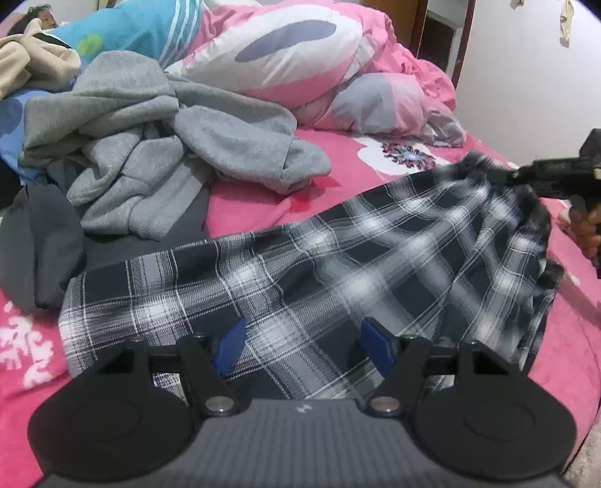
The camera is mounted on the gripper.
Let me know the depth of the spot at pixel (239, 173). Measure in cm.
About 28.4 centimeters.

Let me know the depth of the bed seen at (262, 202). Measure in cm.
About 30.0 centimeters.

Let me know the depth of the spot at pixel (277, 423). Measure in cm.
About 5.2 centimeters.

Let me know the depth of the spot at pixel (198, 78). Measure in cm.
About 32.7 centimeters.

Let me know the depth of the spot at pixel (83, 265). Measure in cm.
About 17.0 centimeters.

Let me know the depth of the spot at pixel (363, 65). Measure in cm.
About 48.7 centimeters.

